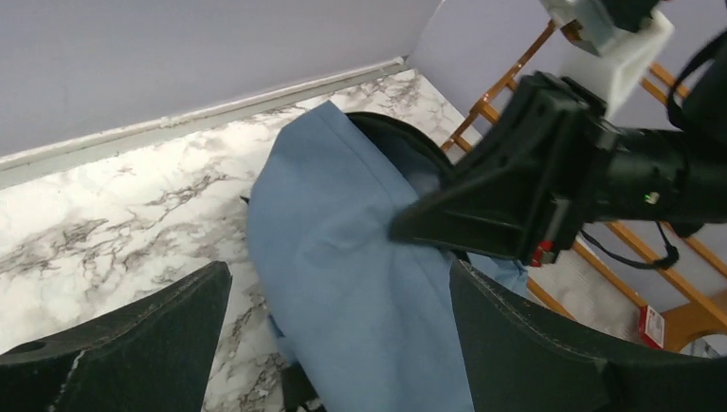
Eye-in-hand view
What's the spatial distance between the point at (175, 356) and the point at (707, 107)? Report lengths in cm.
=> It's about 26.9 cm.
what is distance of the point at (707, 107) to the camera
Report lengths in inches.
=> 8.5 in from the camera.
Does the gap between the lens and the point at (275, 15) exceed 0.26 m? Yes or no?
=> yes
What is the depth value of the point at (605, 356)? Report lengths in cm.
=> It's 6.5 cm away.
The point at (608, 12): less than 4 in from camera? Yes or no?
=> no
